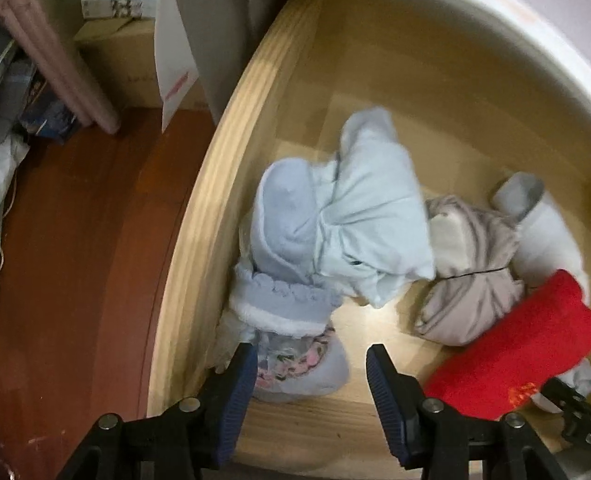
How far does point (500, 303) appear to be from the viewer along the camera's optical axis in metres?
0.14

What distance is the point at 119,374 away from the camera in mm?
429

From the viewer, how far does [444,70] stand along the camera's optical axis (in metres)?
0.20

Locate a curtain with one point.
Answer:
[50,50]

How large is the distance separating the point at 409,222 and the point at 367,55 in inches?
6.56

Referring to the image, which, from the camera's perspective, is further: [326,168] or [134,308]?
[134,308]

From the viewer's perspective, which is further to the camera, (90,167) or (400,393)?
(90,167)

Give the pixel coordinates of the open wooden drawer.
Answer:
(204, 230)

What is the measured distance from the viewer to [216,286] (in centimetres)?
12.1

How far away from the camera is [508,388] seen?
0.12 m

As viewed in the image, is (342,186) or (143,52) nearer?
(342,186)

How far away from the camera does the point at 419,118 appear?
0.20m

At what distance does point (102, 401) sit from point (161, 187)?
0.45 m

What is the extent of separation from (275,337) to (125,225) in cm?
47.1

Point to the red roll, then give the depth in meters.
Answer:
(526, 352), 0.113 meters

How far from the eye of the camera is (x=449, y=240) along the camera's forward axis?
0.14 m

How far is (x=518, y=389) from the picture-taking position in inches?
4.49

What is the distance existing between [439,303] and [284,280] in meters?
0.09

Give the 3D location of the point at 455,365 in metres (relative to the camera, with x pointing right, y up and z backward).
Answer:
(0.097, -0.074, -0.141)

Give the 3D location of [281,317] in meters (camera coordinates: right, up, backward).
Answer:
(-0.006, -0.035, -0.127)
